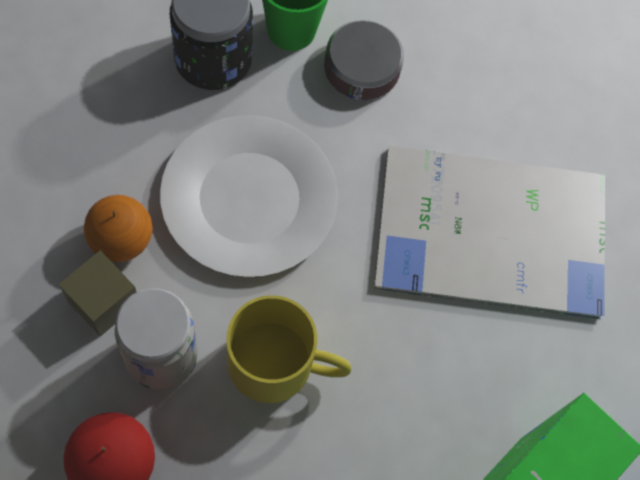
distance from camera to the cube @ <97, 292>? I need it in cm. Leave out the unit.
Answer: 93.4
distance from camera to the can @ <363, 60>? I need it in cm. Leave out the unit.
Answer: 106.9
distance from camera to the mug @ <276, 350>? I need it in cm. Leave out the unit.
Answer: 97.4
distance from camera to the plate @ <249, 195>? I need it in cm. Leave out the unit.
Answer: 103.4
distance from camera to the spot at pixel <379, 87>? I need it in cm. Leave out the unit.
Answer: 106.7
